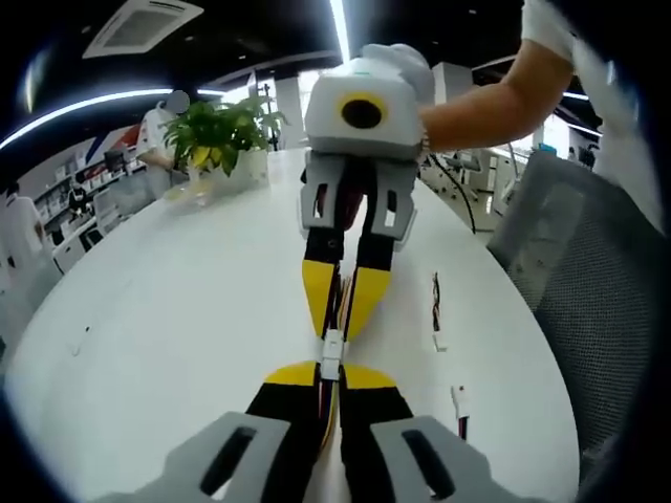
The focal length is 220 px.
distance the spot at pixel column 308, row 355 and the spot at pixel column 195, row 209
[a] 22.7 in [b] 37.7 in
a
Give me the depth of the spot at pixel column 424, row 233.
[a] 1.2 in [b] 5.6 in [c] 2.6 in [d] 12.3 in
d
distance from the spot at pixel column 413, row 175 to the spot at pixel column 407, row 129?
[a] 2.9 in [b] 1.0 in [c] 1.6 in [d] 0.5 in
c
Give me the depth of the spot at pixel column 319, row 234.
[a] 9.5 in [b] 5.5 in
b
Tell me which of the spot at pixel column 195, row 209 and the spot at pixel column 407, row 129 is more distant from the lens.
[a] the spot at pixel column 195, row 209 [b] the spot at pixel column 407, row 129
a
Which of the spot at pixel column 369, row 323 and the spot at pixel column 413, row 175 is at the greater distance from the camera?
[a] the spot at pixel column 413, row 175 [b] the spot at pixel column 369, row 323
b
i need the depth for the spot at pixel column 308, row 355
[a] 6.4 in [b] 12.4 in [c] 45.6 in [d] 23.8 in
a
